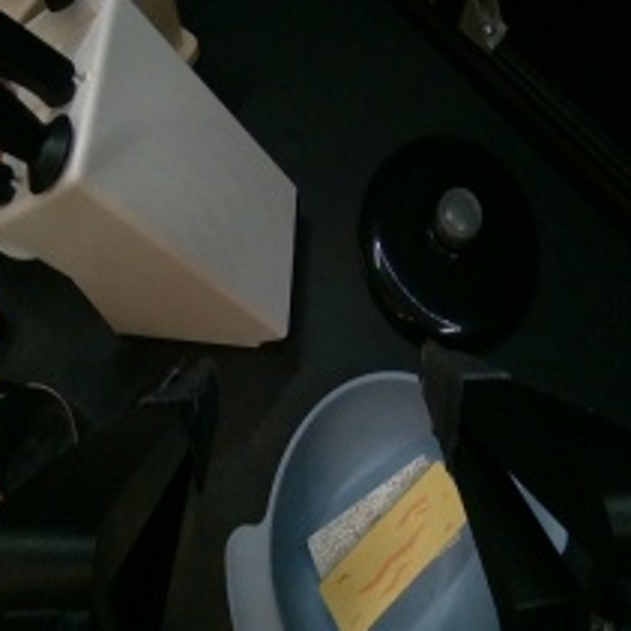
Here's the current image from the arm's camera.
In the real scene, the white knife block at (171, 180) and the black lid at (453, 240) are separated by 16.8 centimeters, point to point.
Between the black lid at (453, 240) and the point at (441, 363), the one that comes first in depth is the point at (441, 363).
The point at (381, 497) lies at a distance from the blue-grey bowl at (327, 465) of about 3.2 centimeters.
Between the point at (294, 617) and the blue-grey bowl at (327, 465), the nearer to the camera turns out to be the point at (294, 617).
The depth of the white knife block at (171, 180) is 20.3 centimeters.
